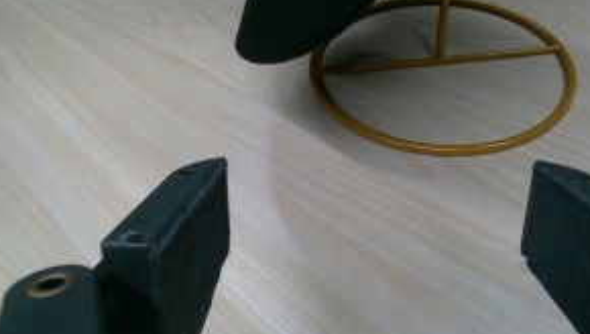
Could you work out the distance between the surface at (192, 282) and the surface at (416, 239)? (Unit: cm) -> Approx. 12.9 cm
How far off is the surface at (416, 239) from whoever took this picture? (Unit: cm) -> Approx. 18.8 cm
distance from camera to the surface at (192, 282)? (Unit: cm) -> Approx. 8.1 cm
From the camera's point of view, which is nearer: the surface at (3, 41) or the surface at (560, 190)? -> The surface at (560, 190)
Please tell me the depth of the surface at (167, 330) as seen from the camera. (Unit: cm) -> Approx. 7.1 cm
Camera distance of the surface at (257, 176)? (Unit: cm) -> Approx. 22.4 cm
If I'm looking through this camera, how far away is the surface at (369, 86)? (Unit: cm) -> Approx. 26.1 cm
